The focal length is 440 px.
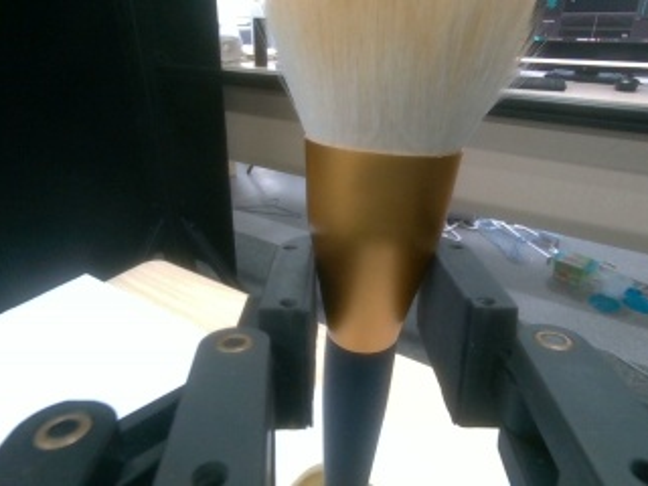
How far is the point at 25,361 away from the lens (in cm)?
41.0

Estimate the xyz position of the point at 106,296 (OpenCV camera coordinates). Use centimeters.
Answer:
(-24.6, 6.1, 49.9)

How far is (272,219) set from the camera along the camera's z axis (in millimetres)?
2182

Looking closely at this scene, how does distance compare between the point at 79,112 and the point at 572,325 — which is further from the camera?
the point at 572,325

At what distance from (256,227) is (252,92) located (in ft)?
2.158

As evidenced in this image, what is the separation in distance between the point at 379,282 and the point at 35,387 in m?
0.411

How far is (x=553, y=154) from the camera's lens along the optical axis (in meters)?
1.245

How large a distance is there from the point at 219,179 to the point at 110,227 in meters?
0.353

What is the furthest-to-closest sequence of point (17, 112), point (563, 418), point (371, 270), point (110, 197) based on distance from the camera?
point (110, 197), point (17, 112), point (371, 270), point (563, 418)

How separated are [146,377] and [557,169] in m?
1.245

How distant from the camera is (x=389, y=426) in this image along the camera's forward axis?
0.346 m

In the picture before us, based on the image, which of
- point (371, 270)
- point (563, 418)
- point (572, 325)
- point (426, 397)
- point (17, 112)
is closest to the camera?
point (563, 418)

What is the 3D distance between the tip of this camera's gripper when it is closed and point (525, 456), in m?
0.057

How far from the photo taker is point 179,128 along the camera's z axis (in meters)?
1.271

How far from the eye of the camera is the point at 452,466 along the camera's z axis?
0.314 metres

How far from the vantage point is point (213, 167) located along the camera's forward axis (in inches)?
51.00

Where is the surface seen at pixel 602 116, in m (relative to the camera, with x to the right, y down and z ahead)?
(0.485, -0.221, 0.755)

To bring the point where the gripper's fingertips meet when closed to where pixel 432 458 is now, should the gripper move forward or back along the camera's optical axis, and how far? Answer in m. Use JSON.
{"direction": "forward", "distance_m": 0.208}

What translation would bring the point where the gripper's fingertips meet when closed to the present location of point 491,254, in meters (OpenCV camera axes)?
(0.691, 0.040, 1.726)

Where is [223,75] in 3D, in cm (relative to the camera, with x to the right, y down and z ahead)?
(-26.9, -45.0, 118.5)

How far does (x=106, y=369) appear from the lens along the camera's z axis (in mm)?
401

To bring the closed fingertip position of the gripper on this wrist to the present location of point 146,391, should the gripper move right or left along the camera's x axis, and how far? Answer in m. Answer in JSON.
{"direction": "left", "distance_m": 0.162}

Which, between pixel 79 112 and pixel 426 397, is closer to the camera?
pixel 426 397

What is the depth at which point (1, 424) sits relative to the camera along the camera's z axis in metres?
0.349

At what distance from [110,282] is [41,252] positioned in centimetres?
71.3

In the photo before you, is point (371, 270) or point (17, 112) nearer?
point (371, 270)
